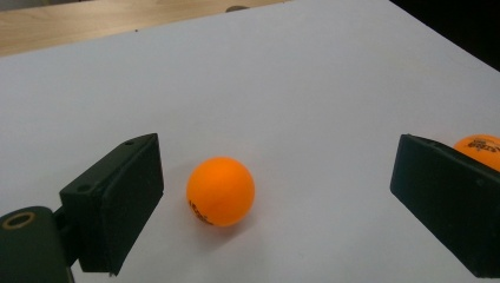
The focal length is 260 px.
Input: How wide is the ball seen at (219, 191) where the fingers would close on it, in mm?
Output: 37mm
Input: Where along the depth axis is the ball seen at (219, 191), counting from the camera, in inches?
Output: 5.4in
